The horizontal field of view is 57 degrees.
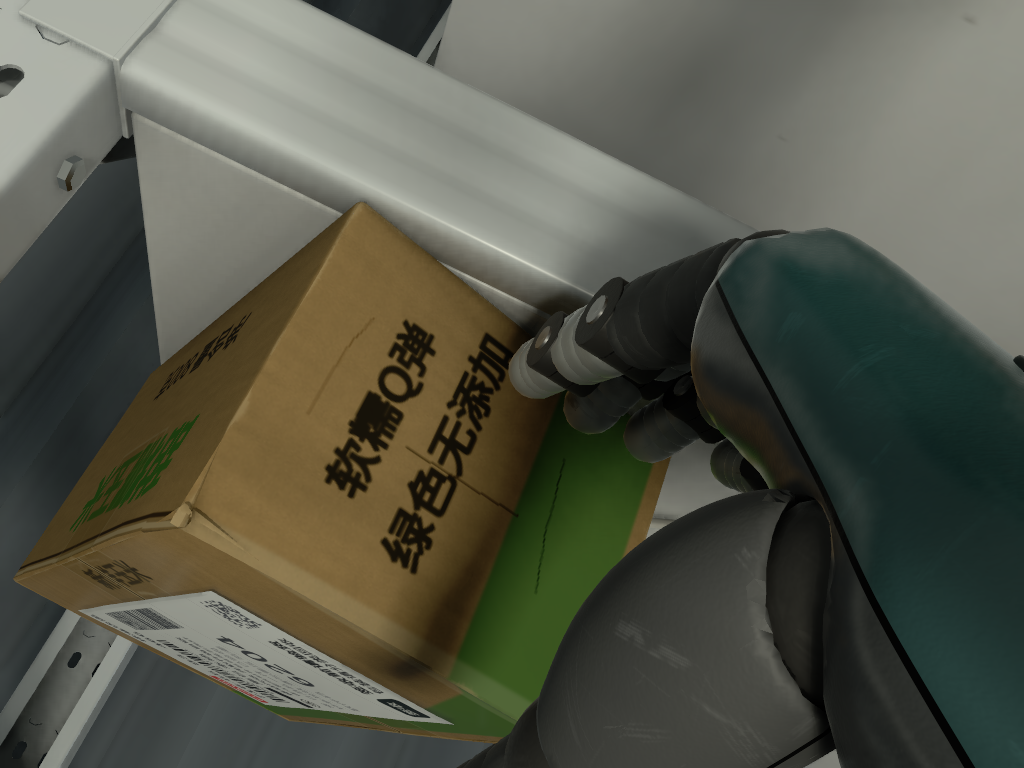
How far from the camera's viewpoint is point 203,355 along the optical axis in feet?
0.957

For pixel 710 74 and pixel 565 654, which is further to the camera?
pixel 710 74

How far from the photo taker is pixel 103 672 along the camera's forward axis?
59.5 centimetres

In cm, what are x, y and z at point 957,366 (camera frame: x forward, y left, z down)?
(9.9, -4.7, -0.2)

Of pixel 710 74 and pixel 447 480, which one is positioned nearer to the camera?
pixel 447 480

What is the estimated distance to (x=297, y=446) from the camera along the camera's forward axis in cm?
21.3

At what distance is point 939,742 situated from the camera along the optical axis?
7.2 cm

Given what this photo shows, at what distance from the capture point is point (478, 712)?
23.9 cm

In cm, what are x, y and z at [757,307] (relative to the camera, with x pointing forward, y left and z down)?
(12.3, -3.2, -1.0)

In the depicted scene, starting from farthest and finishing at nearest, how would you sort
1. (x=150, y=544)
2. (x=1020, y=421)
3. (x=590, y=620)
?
(x=150, y=544) → (x=590, y=620) → (x=1020, y=421)

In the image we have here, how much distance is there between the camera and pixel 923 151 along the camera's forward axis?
0.596 m

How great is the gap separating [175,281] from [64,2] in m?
0.100

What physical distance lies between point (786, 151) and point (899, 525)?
0.594 m

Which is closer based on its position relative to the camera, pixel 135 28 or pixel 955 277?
pixel 135 28

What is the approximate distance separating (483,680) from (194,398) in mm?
110

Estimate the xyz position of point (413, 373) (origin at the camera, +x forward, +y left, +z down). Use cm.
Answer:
(23.5, 2.5, -0.3)

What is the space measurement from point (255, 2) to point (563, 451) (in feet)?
0.481

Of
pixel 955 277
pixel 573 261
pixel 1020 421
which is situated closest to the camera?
pixel 1020 421

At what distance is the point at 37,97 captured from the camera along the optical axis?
22.0 centimetres

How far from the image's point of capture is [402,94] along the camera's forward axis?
0.252 meters

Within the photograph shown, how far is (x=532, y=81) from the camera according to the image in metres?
0.661

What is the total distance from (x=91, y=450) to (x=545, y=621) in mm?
602
